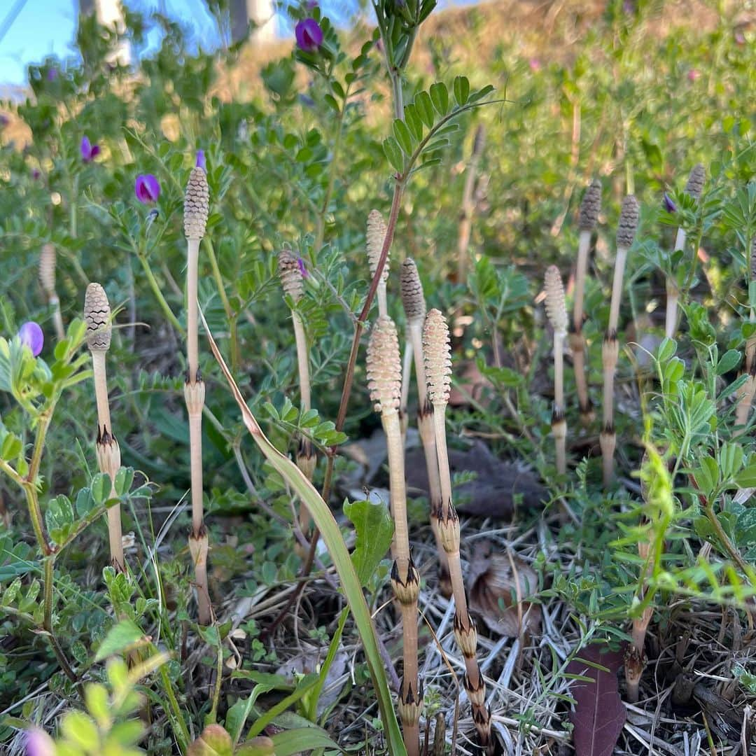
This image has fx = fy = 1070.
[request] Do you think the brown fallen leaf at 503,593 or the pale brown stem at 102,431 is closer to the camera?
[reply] The pale brown stem
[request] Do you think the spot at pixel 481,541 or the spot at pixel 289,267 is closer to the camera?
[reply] The spot at pixel 289,267
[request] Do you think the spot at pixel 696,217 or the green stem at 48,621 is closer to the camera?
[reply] The green stem at 48,621
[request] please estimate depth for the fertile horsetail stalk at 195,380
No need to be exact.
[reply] 15 inches
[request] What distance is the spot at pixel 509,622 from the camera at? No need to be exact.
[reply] 16 inches
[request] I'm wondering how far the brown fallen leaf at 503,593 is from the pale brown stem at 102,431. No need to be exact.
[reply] 7 inches
